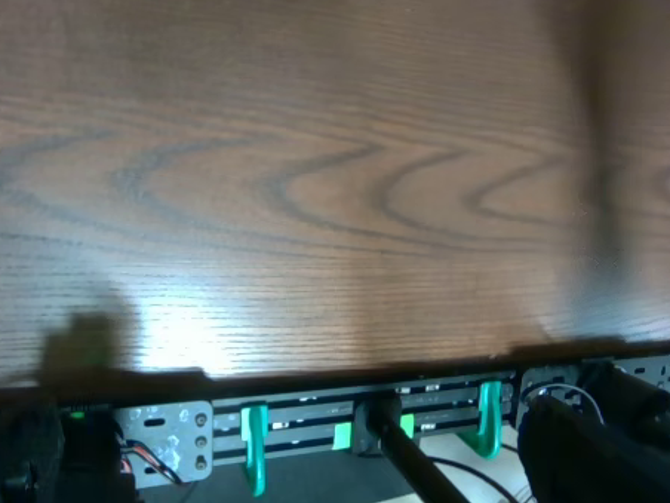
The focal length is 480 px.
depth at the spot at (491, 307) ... 0.488m
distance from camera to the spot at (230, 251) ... 0.382m
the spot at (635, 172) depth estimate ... 0.526m
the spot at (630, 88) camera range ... 0.503m
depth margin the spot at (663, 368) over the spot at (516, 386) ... 0.074m
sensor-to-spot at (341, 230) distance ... 0.415m
